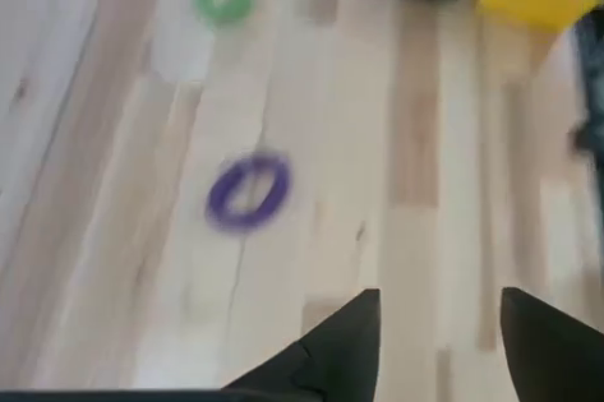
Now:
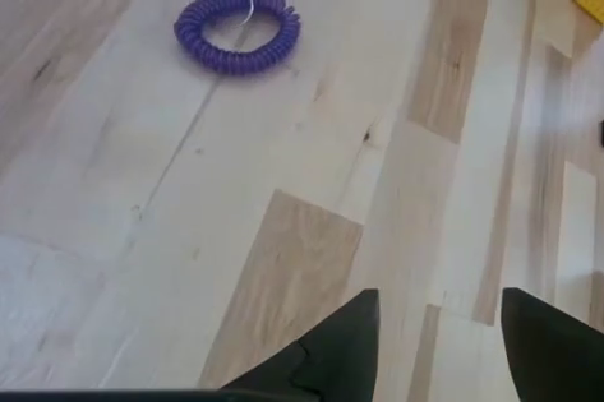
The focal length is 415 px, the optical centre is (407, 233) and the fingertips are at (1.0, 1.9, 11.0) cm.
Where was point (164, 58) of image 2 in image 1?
[206, 232]
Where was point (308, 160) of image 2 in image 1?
[322, 267]
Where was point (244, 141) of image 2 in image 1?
[274, 270]
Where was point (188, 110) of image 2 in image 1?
[232, 263]
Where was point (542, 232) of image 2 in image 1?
[527, 255]
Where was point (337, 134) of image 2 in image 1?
[337, 240]
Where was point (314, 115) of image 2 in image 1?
[318, 232]
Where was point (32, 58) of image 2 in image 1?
[131, 268]
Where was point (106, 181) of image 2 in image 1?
[196, 333]
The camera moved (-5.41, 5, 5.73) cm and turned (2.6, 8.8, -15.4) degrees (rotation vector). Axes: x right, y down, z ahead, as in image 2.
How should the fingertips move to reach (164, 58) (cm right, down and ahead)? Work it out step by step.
In image 1: (206, 232)
Lens distortion: small
Corrected for the turn = (206, 232) rotated by (-2.6, -8.8, 15.4) degrees = (127, 184)
Disparity in y = 184 − 58 = 126 px
Pixels from centre = 184 − 233 = -49 px
Depth = (focal length × move down − pixels from centre × move ahead) / disparity = (415 × 5 − (-49) × 5.73) / 126 = (2075 − (-280.77)) / 126 = 2355.77 / 126 = 18.7 cm
Right of the camera ≈ -11.1 cm
Down from the camera ≈ -8.0 cm
Offset = (right, down, depth) − fingertips = (-11.1, -8.0, 18.7) − (1.0, 1.9, 11.0) = (-12.1, -9.9, 7.7) cm
Between the fingers? no
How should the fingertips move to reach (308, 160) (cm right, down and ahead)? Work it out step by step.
In image 1: (322, 267)
Lens distortion: small
Corrected for the turn = (322, 267) rotated by (-2.6, -8.8, 15.4) degrees = (244, 254)
Disparity in y = 254 − 160 = 94 px
Pixels from centre = 254 − 233 = 21 px
Depth = (focal length × move down − pixels from centre × move ahead) / disparity = (415 × 5 − 21 × 5.73) / 94 = (2075 − 120.33) / 94 = 1954.67 / 94 = 20.8 cm
Right of the camera = (x − centre x) × depth / focal length = (308 − 407) × 20.8 / 415 = -5.0 cm
Down from the camera = (y − centre y) × depth / focal length = (160 − 233) × 20.8 / 415 = -3.7 cm
Offset = (right, down, depth) − fingertips = (-5.0, -3.7, 20.8) − (1.0, 1.9, 11.0) = (-6.0, -5.6, 9.8) cm
Between the fingers? no
